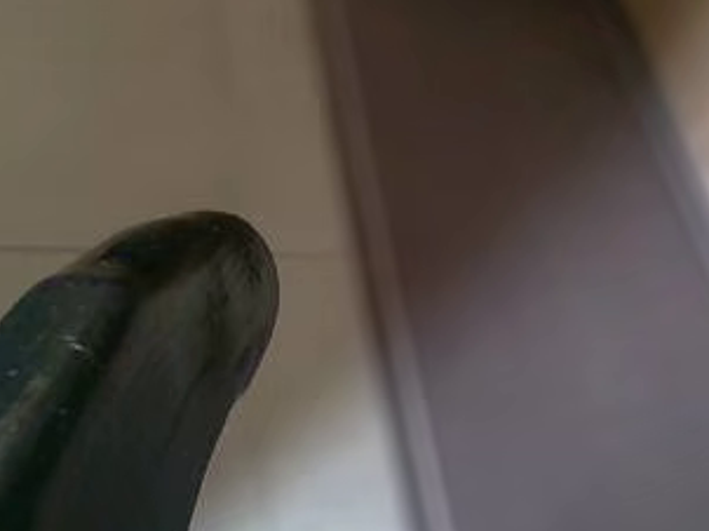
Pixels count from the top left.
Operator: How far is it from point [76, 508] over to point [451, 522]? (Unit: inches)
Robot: 31.7 in
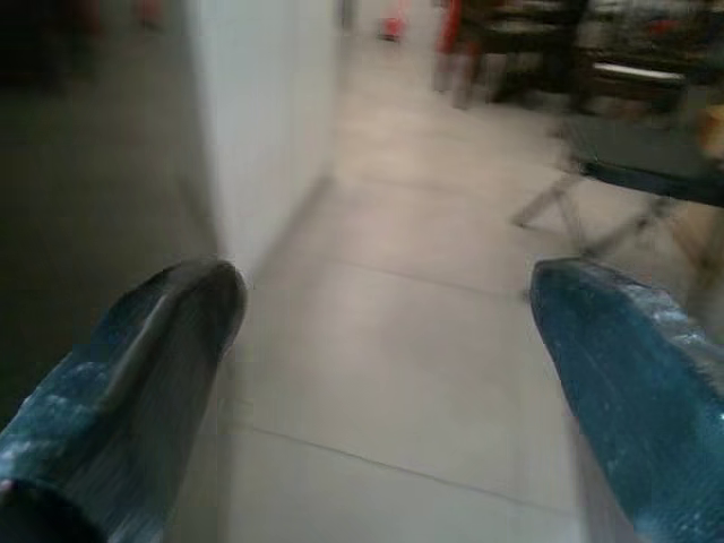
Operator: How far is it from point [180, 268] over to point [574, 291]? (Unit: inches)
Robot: 3.0 in
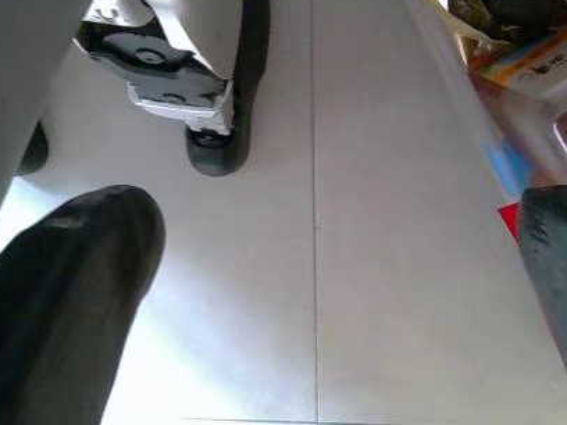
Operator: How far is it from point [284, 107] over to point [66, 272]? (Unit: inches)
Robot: 19.7 in
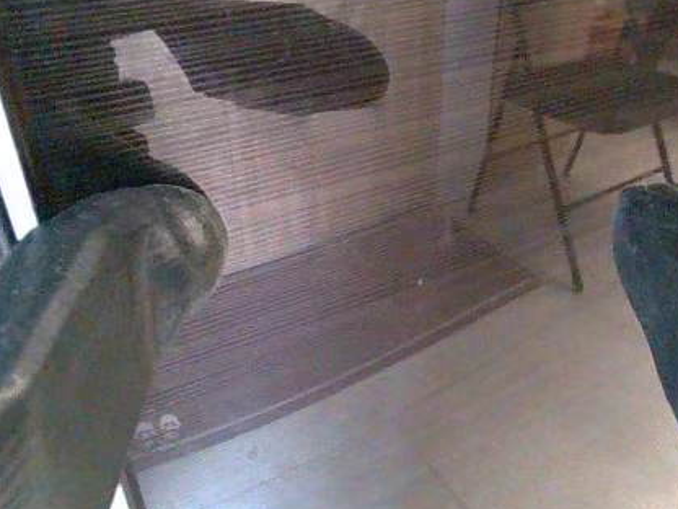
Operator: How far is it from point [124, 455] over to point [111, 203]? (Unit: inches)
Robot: 1.2 in
